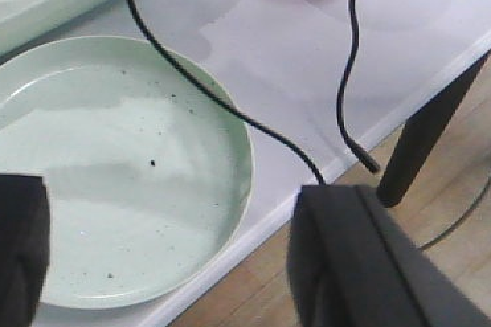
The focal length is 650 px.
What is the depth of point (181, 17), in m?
0.489
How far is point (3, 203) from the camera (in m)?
0.103
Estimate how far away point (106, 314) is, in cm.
35.0
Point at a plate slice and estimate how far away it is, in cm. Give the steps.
Position in the image: (144, 166)
Edge pixels: (7, 64), (196, 271)
Span in pixels = sqrt((196 - 7)^2 + (271 - 64)^2) = 280 px
True span ≈ 17.8 cm
Depth = focal length * true span / span in pixels = 650 * 17.8 / 280 = 41.3 cm
